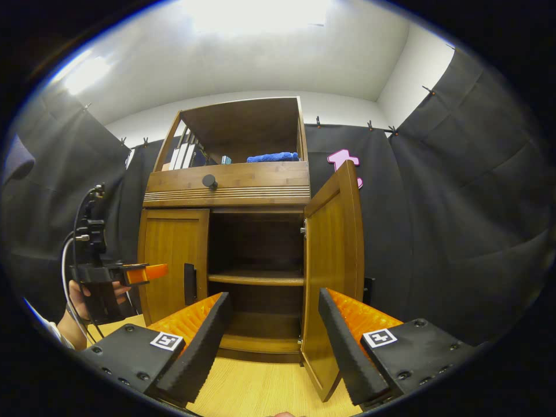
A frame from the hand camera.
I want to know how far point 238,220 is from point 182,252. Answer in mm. 226
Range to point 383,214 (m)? 0.954
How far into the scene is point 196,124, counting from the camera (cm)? 85.3
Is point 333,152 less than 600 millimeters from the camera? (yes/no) no
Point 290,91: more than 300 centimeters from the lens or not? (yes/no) no
